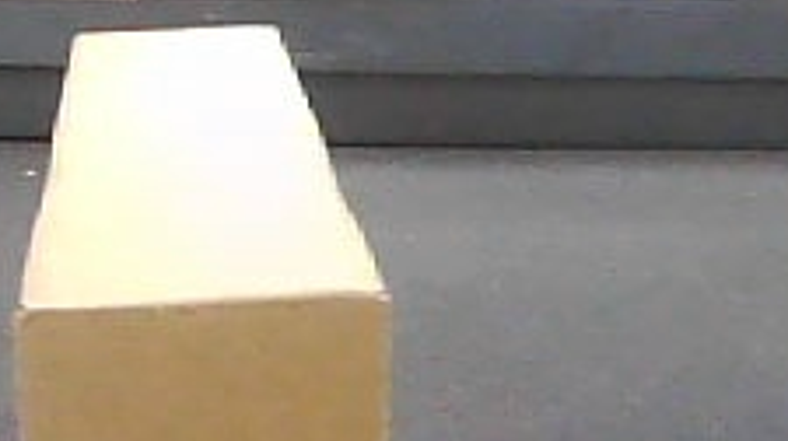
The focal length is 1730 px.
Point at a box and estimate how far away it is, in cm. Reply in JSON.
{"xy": [204, 299], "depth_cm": 24.8}
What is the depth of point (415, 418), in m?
0.586
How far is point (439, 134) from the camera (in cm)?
93.8
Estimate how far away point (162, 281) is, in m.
0.253
